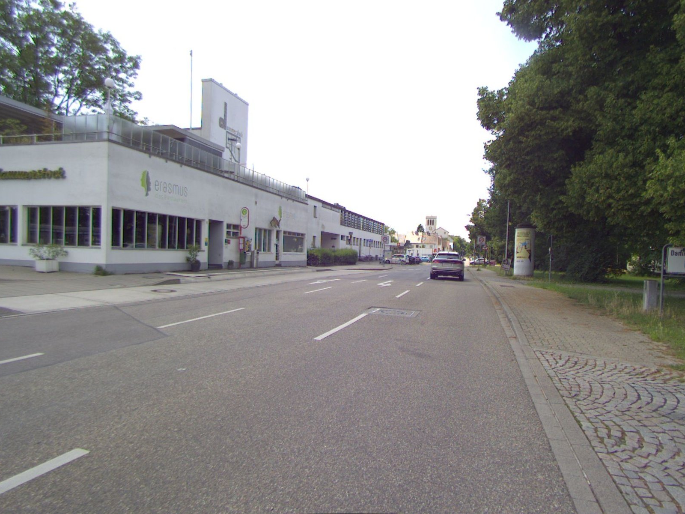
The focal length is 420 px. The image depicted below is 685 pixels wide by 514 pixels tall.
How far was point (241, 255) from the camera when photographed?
2503 cm

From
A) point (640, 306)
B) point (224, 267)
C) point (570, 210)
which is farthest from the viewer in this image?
point (224, 267)

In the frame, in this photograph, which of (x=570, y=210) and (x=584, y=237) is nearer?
(x=570, y=210)

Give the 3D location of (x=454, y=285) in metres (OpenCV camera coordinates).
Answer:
(4.57, 1.13, 17.14)

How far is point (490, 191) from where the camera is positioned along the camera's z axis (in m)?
39.2

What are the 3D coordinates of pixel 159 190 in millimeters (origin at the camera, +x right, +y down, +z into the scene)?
(-8173, -2846, 19051)

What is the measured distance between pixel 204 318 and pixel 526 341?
5.79 meters

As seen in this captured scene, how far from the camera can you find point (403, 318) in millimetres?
8758

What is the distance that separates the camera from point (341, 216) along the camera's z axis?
62619 millimetres

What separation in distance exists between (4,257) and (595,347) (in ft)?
69.4

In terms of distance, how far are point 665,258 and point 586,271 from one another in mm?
18632

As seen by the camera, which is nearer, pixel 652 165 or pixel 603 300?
pixel 652 165

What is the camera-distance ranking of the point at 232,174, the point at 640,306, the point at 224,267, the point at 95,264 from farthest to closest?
1. the point at 232,174
2. the point at 224,267
3. the point at 95,264
4. the point at 640,306

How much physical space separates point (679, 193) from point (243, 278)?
50.6 feet

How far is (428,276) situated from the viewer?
73.7ft

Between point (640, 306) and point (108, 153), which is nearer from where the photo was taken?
point (640, 306)

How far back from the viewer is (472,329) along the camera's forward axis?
25.8 feet

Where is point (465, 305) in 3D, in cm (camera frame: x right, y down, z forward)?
(320, 122, 1084)

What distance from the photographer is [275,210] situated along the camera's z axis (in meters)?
30.3

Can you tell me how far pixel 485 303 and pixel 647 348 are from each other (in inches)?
200

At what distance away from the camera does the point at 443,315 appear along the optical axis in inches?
361

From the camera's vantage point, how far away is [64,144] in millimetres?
16761

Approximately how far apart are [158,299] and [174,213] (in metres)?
9.80
